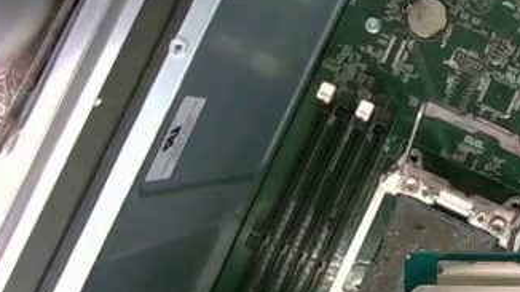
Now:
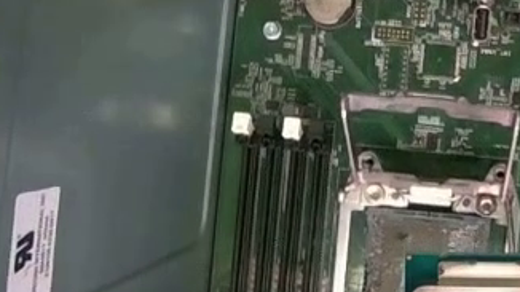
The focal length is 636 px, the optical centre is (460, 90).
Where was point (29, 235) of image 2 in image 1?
[178, 127]
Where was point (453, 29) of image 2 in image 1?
[518, 75]
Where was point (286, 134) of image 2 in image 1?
[358, 113]
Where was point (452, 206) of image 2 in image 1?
[468, 217]
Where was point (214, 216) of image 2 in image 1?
[273, 157]
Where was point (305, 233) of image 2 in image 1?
[341, 198]
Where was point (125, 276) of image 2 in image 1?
[208, 182]
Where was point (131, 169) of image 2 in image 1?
[244, 101]
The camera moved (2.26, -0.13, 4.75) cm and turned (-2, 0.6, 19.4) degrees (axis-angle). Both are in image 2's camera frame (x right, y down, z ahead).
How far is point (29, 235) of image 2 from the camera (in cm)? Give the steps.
Same point in image 1: (178, 127)
Lens distortion: too large to triangulate
Depth ≈ 15.7 cm
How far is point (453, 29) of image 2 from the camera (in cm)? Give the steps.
Same point in image 1: (518, 75)
Lens distortion: small
With the camera's turn undone = (518, 75) rotated by (2, -0.6, -19.4) degrees = (500, 36)
Disparity in x = 500 - 453 = 47 px
Pixels from centre = 500 - 460 = 40 px
Depth = (focal length * move right - pixels from centre * move ahead) / disparity = (636 * 2.26 - 40 * 4.75) / 47 = (1437.36 - 190) / 47 = 1247.36 / 47 = 26.5 cm
